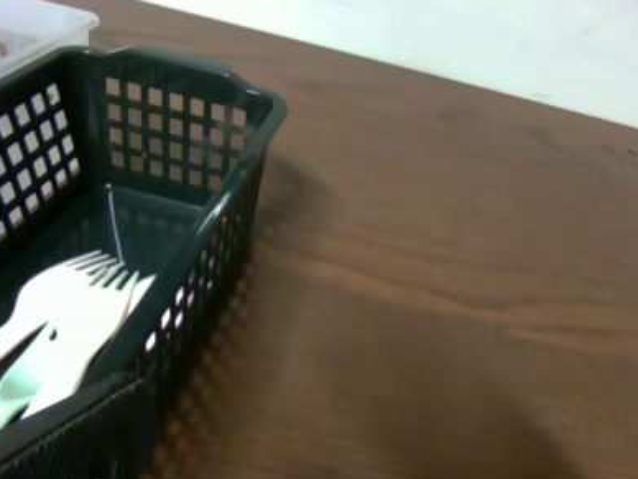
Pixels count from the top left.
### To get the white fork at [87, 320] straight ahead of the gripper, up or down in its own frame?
down

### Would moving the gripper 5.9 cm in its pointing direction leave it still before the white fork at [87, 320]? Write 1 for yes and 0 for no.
1

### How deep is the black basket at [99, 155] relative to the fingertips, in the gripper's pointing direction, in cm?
22.9

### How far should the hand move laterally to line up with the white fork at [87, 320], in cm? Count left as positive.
14.5

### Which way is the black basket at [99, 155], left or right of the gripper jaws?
left

